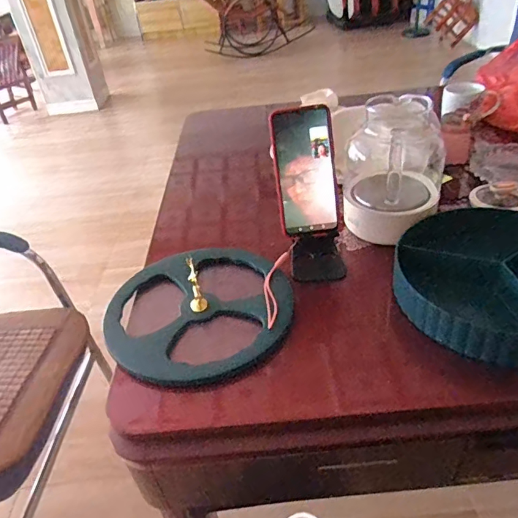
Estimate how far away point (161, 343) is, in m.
0.533
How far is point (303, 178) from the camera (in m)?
0.580
